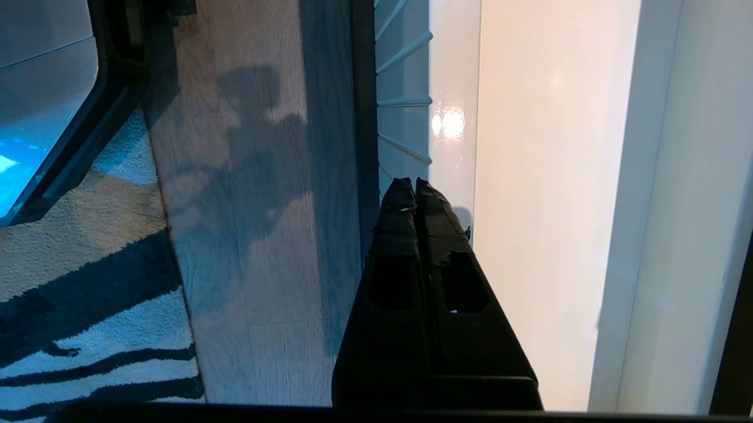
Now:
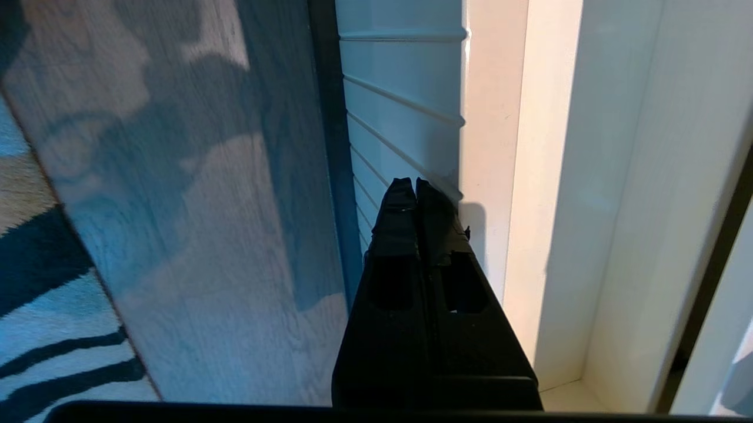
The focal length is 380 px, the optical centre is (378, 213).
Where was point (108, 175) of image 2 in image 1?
[209, 207]
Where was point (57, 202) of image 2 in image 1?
[167, 225]
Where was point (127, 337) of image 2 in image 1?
[195, 355]
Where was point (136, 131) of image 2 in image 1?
[238, 173]
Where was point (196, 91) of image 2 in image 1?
[290, 144]
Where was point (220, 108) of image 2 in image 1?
[307, 160]
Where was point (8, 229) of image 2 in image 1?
[127, 244]
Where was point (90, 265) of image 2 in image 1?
[180, 283]
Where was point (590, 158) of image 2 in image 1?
[642, 218]
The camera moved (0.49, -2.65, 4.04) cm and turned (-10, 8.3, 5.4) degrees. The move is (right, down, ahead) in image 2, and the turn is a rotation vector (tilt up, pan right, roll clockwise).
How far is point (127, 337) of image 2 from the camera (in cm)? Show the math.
Match in image 1: (195, 355)
Lens distortion: small
Corrected for the turn = (195, 355) rotated by (10, -8.3, -5.4) degrees = (146, 311)
Disparity in y = 311 - 337 = -26 px
Pixels from centre = 311 - 213 = 98 px
Depth = (focal length * move down - pixels from centre * move ahead) / disparity = (380 * (-2.65) - 98 * 4.04) / (-26) = (-1007 - 395.92) / (-26) = -1402.92 / (-26) = 54.0 cm
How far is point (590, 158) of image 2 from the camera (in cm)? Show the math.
Match in image 1: (642, 218)
Lens distortion: small
Corrected for the turn = (642, 218) rotated by (10, -8.3, -5.4) degrees = (567, 133)
Disparity in y = 133 - 158 = -25 px
Pixels from centre = 133 - 213 = -80 px
Depth = (focal length * move down - pixels from centre * move ahead) / disparity = (380 * (-2.65) - (-80) * 4.04) / (-25) = (-1007 - (-323.2)) / (-25) = -683.8 / (-25) = 27.4 cm
